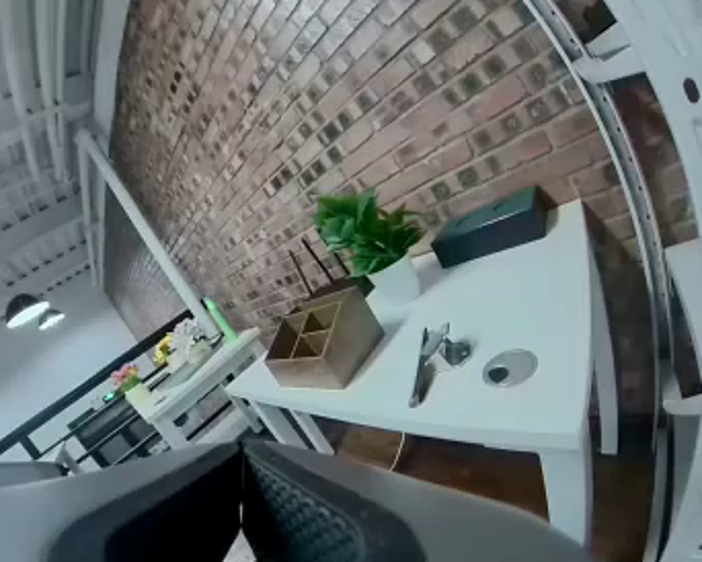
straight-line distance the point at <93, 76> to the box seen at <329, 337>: 8.1 feet
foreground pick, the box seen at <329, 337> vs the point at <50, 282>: the box seen at <329, 337>
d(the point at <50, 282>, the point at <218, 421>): 12.3 feet
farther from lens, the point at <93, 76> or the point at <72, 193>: the point at <72, 193>
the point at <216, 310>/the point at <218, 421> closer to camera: the point at <216, 310>
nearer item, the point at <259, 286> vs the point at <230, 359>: the point at <230, 359>
